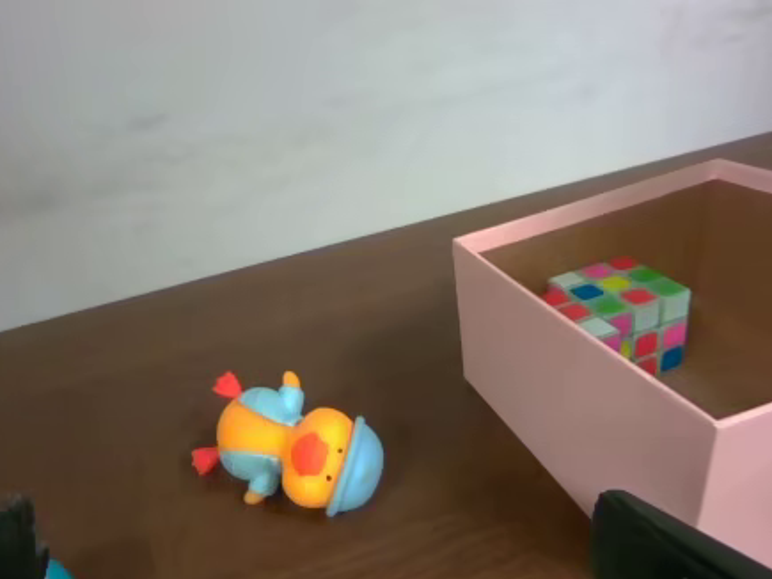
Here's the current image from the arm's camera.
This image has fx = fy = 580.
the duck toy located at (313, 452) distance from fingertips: 0.199 meters
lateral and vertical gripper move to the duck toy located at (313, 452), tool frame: left by 0.004 meters; down by 0.115 meters
